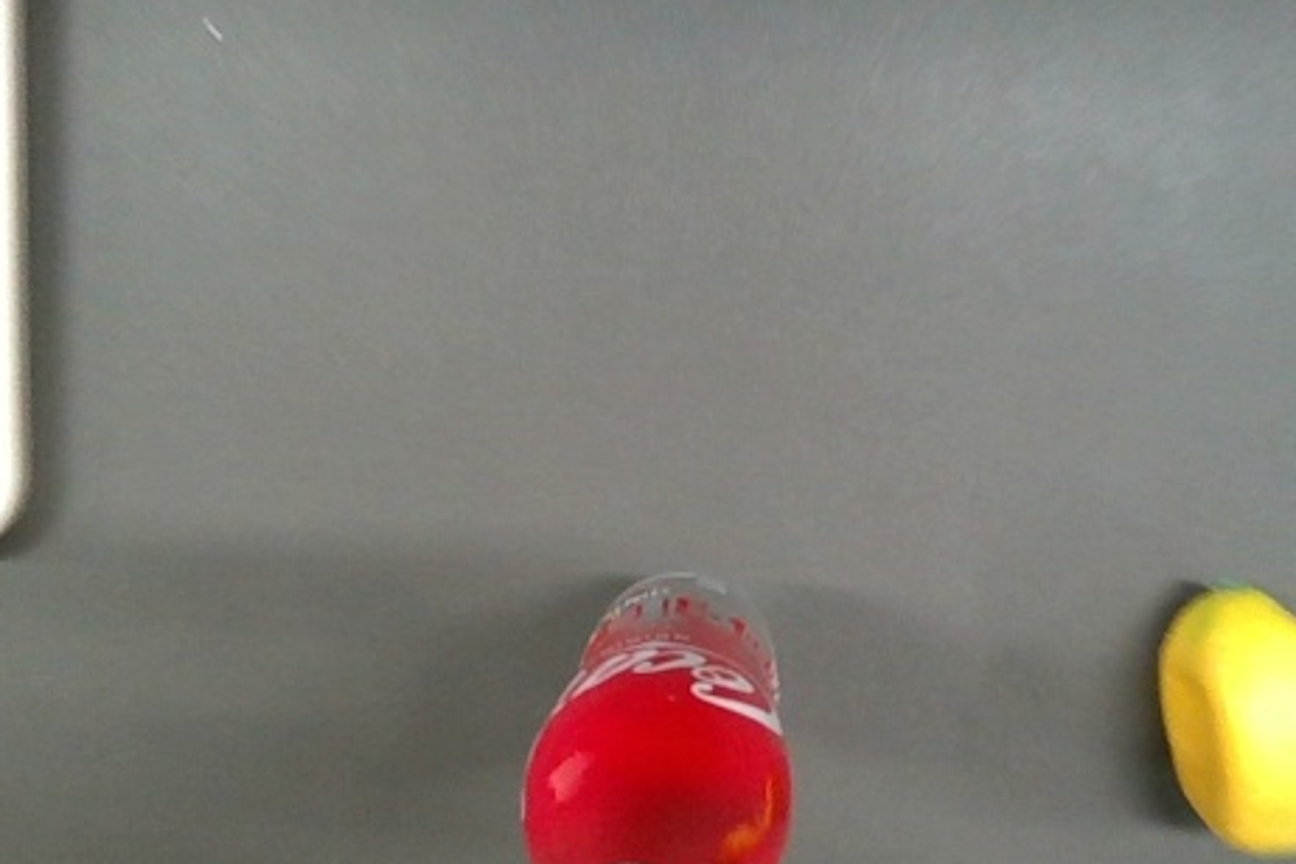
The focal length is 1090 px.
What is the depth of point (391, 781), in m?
0.385
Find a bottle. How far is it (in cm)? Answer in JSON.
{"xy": [657, 775], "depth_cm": 16.3}
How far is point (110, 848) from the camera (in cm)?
39.7
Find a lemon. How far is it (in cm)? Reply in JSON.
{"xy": [1249, 683], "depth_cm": 31.9}
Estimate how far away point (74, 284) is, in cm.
35.3
